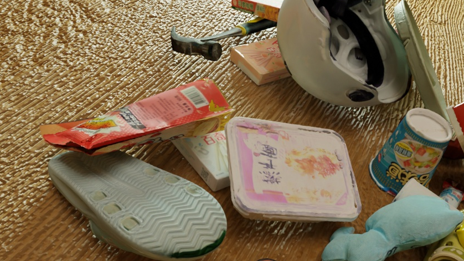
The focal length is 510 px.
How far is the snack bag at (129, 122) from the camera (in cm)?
61.7
